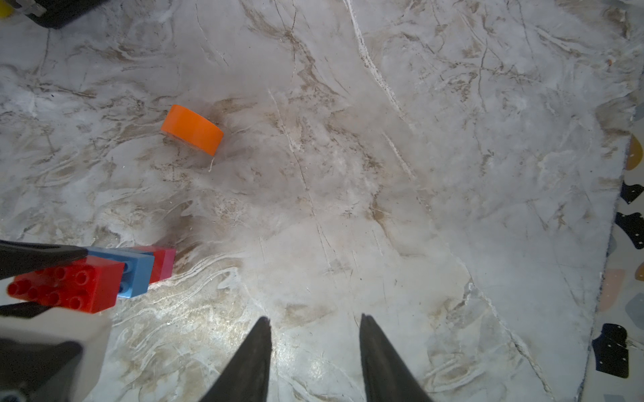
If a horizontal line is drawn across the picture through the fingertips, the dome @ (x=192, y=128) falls above it.
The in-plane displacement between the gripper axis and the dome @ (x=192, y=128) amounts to 0.144 metres left and 0.040 metres up.
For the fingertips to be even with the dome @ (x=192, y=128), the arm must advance 0.199 metres.
